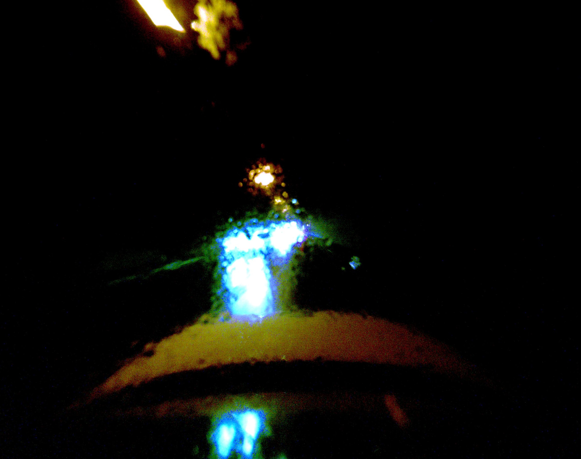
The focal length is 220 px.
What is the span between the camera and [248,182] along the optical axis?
50.8 feet

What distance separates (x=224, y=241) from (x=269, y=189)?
607 cm

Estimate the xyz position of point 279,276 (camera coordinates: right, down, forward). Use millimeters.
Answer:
(-477, 1550, 7032)

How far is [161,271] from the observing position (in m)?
8.23

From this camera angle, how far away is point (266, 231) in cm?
1540

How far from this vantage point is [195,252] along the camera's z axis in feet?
45.5

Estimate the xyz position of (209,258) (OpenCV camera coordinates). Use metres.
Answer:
(-4.87, 1.72, 12.43)

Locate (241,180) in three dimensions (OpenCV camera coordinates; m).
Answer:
(-3.60, -3.25, 14.86)

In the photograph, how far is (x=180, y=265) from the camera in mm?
9364

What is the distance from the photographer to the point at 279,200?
2470 centimetres

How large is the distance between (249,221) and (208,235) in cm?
365

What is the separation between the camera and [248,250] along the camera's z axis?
49.6 ft

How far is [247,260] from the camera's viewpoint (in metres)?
15.1

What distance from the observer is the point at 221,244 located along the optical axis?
19.0 meters
